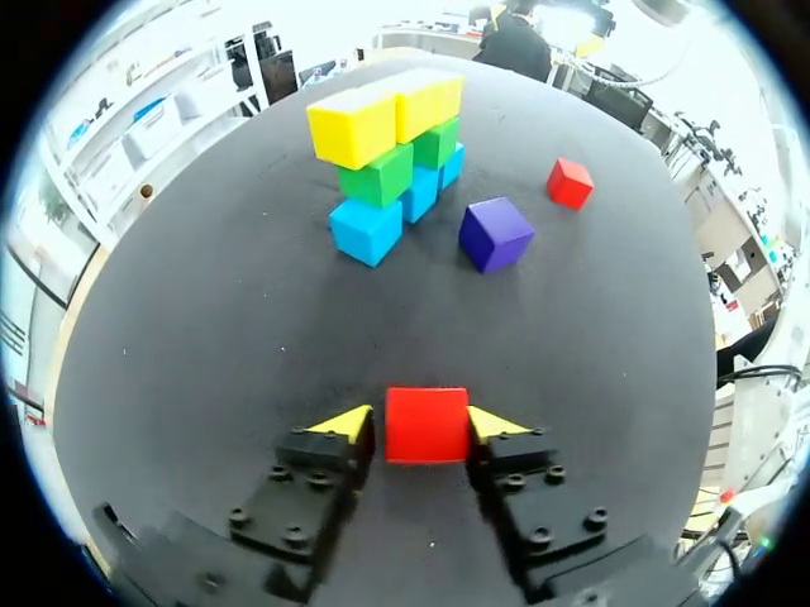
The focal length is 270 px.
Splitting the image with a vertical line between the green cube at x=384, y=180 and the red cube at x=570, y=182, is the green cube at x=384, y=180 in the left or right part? left
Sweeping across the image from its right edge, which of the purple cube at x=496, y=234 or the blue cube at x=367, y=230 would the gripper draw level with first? the purple cube
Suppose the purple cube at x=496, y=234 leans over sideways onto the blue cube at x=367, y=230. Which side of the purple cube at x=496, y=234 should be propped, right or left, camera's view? left
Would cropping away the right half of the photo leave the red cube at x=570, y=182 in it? no
